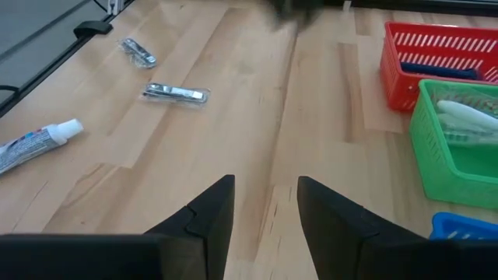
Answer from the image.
If a rail moved the gripper sideways until it reached the small packet at pixel 191,97, would it carry the gripper right or left in the camera image?
left

Judging by the camera image, is 'the gripper is not to the right of the small packet at pixel 191,97' false or true?
false

Is the pixel column number of the blue bin at pixel 455,226 higher than that of the image's centre column?
yes

